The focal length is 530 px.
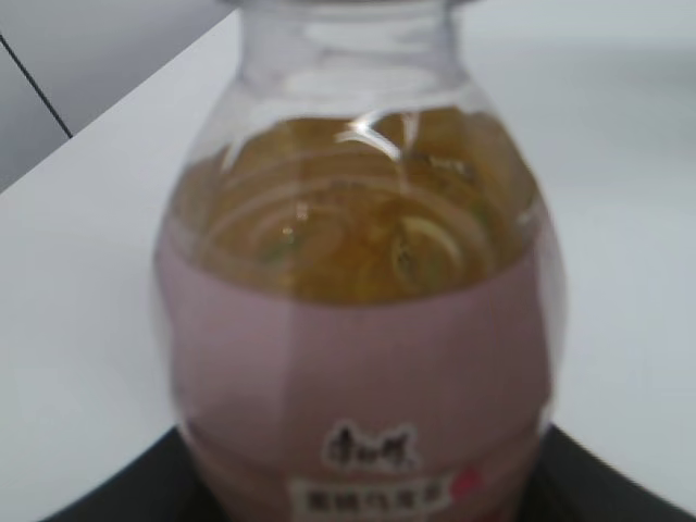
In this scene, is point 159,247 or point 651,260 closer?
point 651,260

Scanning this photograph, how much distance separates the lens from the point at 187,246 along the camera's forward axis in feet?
1.120

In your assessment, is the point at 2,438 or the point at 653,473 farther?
the point at 2,438

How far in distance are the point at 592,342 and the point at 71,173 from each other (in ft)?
1.339

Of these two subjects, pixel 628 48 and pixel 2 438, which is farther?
pixel 628 48

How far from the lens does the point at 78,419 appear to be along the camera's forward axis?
0.272 meters

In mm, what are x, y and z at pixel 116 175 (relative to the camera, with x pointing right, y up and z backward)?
(-183, 54, -427)

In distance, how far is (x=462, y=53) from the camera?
1.438 feet

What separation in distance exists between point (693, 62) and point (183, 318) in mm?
369

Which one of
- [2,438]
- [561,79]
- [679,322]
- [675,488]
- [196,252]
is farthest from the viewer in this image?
[561,79]

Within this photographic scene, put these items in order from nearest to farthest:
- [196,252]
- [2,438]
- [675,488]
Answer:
[675,488]
[2,438]
[196,252]

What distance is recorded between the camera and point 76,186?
429mm

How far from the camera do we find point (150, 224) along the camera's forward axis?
37.2cm

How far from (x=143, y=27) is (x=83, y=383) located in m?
0.442

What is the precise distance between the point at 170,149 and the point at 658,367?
1.211ft

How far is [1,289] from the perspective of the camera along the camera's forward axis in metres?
0.358

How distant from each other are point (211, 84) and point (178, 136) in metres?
0.082

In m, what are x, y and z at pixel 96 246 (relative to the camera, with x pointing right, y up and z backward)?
(-0.172, -0.002, -0.369)

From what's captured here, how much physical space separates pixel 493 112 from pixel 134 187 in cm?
27.1

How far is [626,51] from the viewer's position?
38.9 cm

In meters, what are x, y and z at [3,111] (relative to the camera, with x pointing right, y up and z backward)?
(-0.315, 0.121, -0.494)

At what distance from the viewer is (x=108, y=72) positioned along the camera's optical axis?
0.570 m

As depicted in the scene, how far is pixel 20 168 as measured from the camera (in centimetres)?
51.6
